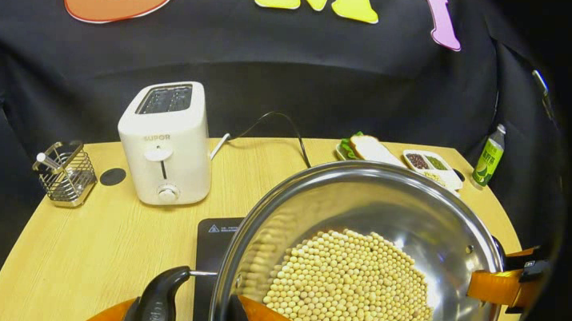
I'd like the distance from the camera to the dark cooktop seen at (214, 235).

approx. 11.2 in

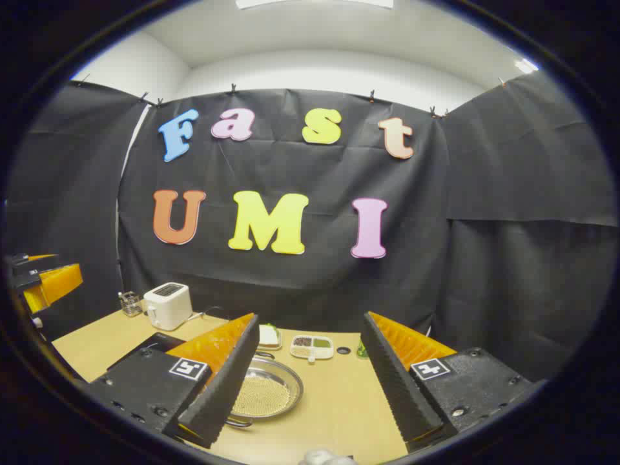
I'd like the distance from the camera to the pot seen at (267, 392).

approx. 16.0 in

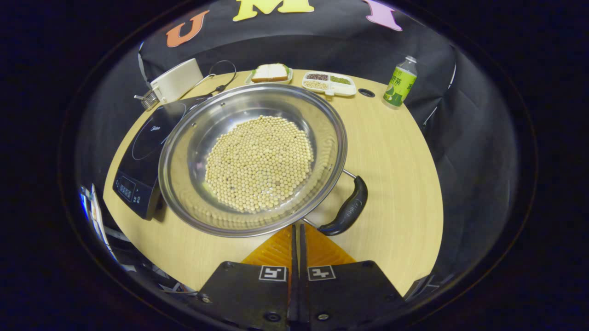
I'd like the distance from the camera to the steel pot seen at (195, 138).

approx. 8.4 in

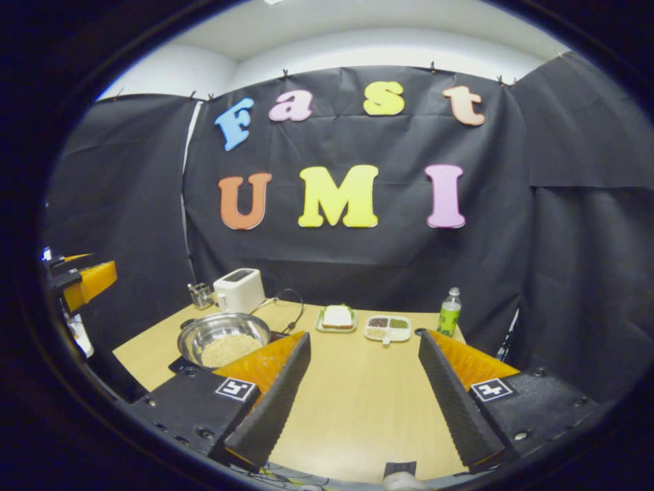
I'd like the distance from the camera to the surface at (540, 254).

approx. 22.3 in

